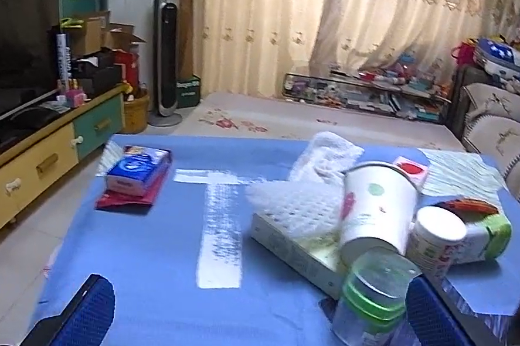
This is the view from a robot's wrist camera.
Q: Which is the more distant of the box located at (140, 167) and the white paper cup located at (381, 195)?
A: the box
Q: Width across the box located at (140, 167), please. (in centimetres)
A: roughly 6.3 centimetres
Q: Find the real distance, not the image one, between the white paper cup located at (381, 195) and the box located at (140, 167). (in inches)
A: roughly 11.0 inches
